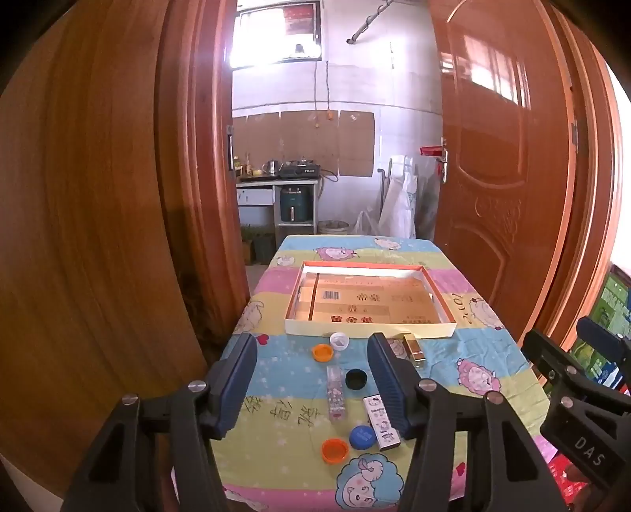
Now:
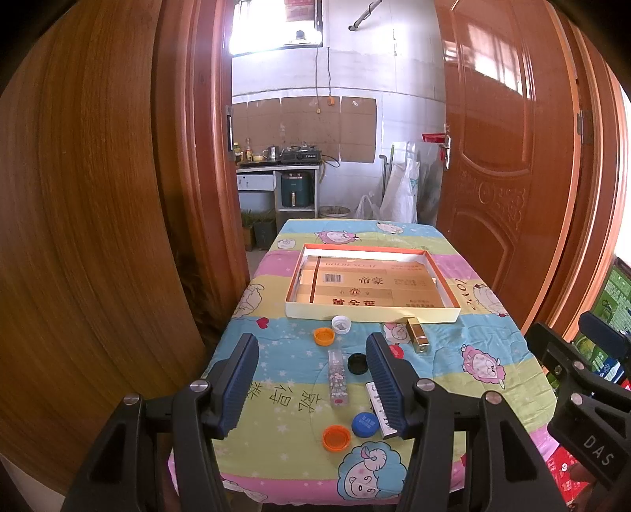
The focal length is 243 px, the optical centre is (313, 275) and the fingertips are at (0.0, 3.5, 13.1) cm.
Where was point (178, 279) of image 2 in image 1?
[180, 295]
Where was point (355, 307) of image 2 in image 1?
[353, 324]
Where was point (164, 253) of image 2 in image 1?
[164, 272]
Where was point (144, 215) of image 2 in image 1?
[148, 237]
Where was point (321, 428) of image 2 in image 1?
[319, 441]
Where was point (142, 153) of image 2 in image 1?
[145, 172]
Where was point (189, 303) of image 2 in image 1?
[190, 319]
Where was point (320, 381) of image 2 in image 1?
[318, 396]
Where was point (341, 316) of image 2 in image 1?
[339, 333]
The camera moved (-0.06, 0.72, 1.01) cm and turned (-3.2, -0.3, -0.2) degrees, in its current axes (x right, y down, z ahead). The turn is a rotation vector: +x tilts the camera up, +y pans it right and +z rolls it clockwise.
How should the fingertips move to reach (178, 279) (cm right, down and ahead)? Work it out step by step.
Same point in image 1: (180, 295)
Lens distortion: too large to triangulate
Depth: about 27.1 cm
Right of the camera: about -16.9 cm
Down from the camera: about 0.5 cm
From the fingertips = (right, down, depth) - fingertips = (-16.9, 0.5, 27.1) - (0.0, 3.5, 13.1) = (-16.9, -3.0, 14.0) cm
Between the fingers? no
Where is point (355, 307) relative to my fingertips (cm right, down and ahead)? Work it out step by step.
Same point in image 1: (353, 324)
Lens distortion: small
Corrected for the turn = (353, 324) rotated by (3.2, 0.3, 0.2) degrees = (354, 310)
Parallax in y = 310 - 307 = 3 px, too small to triangulate
Depth: about 36.9 cm
Right of the camera: about 6.5 cm
Down from the camera: about 5.0 cm
From the fingertips = (right, down, depth) - fingertips = (6.5, 5.0, 36.9) - (0.0, 3.5, 13.1) = (6.5, 1.5, 23.8) cm
Between the fingers? no
